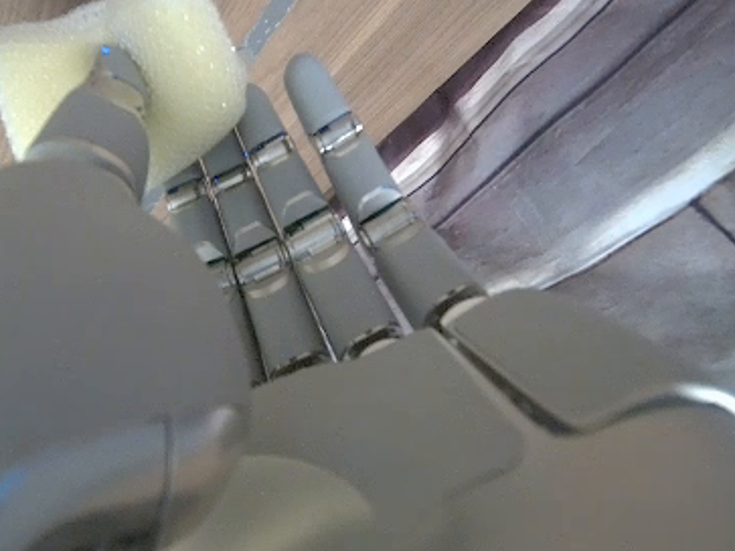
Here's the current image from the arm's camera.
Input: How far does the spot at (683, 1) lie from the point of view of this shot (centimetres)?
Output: Roughly 43.1 centimetres.
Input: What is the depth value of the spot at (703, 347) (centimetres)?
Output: Roughly 43.4 centimetres.
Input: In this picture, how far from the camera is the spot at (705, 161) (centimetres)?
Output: Roughly 44.3 centimetres.
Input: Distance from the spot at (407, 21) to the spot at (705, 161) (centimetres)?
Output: Roughly 27.2 centimetres.
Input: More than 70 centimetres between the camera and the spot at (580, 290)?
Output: No.
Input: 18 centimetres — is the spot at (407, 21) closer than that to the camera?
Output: No.
